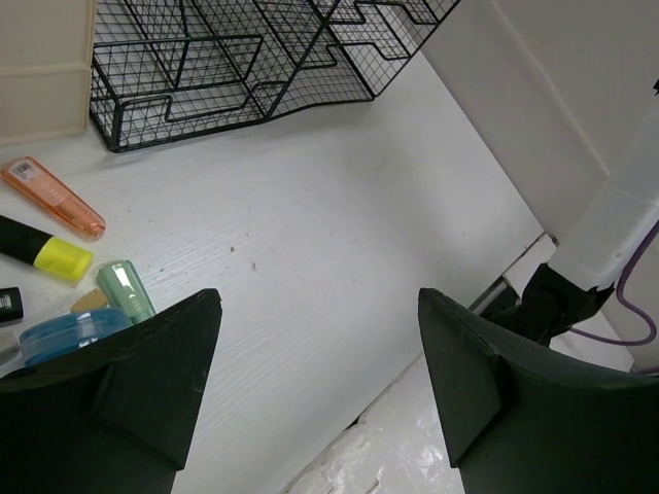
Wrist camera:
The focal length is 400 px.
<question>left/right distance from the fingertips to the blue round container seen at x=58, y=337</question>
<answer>Left: 165 millimeters</answer>
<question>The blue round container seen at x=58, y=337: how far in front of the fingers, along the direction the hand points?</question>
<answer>Approx. 35 millimeters</answer>
